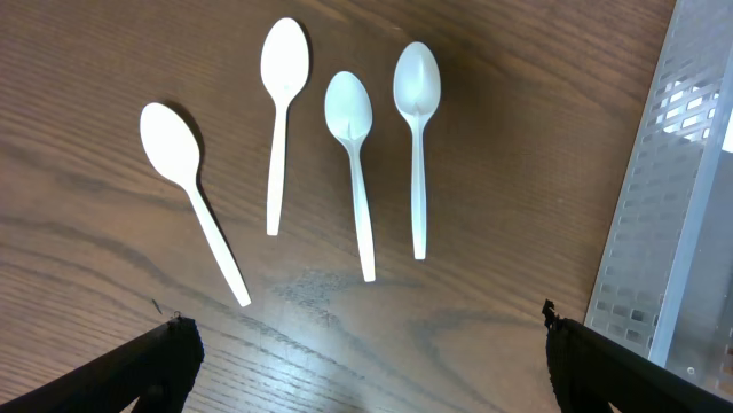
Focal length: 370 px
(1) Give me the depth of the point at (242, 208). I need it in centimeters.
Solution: Looks like 29.0 centimeters.
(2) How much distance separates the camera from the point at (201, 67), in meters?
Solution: 0.297 meters, roughly.
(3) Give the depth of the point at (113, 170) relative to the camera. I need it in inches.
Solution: Somewhere near 11.4 inches.
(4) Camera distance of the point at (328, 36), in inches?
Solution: Estimated at 11.9 inches.
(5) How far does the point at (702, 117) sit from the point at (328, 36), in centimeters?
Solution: Around 27.0 centimeters, point to point.
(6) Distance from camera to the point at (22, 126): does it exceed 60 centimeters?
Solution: no
